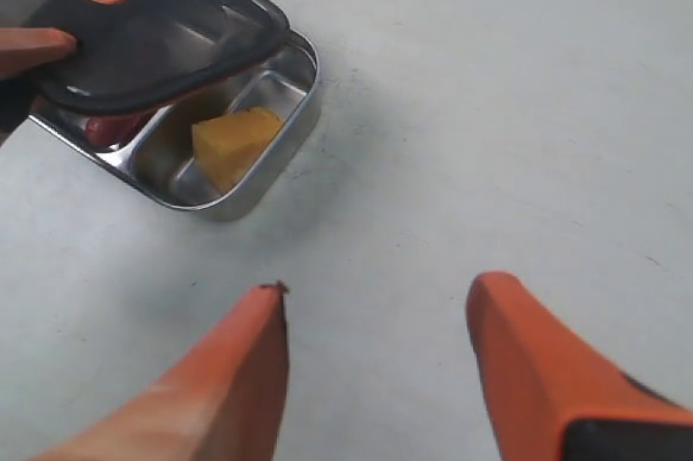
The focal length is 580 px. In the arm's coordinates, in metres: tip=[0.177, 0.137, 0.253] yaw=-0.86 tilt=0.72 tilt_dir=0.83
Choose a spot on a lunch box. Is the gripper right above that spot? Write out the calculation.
Lunch box: pixel (279, 138)
Going straight down, the gripper lands at: (416, 372)
Error right in the image ≈ -0.086 m
Error up in the image ≈ 0.141 m
Image right, in the arm's axes = (cos(yaw), sin(yaw)) = (cos(-0.86), sin(-0.86)) = (0.652, -0.758)
Image up, in the arm's axes = (-sin(yaw), cos(yaw)) = (0.758, 0.652)
Move = error right × image right + error up × image up = -0.086 × (0.652, -0.758) + 0.141 × (0.758, 0.652) = (0.051, 0.157) m
Target = tip + move = (0.177, 0.137) + (0.051, 0.157) = (0.228, 0.294) m
Length of the move = √(0.051² + 0.157²) = 0.165 m
Lined up (within 0.02 m)? 0.165 ≥ 0.02, so no
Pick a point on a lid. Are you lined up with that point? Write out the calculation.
Lid: pixel (144, 20)
Going straight down, the gripper lands at: (416, 372)
Error right in the image ≈ -0.133 m
Error up in the image ≈ 0.165 m
Image right, in the arm's axes = (cos(yaw), sin(yaw)) = (cos(-0.86), sin(-0.86)) = (0.652, -0.758)
Image up, in the arm's axes = (-sin(yaw), cos(yaw)) = (0.758, 0.652)
Move = error right × image right + error up × image up = -0.133 × (0.652, -0.758) + 0.165 × (0.758, 0.652) = (0.038, 0.208) m
Target = tip + move = (0.177, 0.137) + (0.038, 0.208) = (0.215, 0.345) m
Length of the move = √(0.038² + 0.208²) = 0.211 m
Lined up (within 0.02 m)? 0.211 ≥ 0.02, so no
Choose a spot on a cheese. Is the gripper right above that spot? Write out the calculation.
Cheese: pixel (233, 140)
Going straight down, the gripper lands at: (416, 372)
Error right in the image ≈ -0.125 m
Error up in the image ≈ 0.150 m
Image right, in the arm's axes = (cos(yaw), sin(yaw)) = (cos(-0.86), sin(-0.86)) = (0.652, -0.758)
Image up, in the arm's axes = (-sin(yaw), cos(yaw)) = (0.758, 0.652)
Move = error right × image right + error up × image up = -0.125 × (0.652, -0.758) + 0.150 × (0.758, 0.652) = (0.032, 0.193) m
Target = tip + move = (0.177, 0.137) + (0.032, 0.193) = (0.209, 0.330) m
Length of the move = √(0.032² + 0.193²) = 0.196 m
Lined up (within 0.02 m)? 0.196 ≥ 0.02, so no
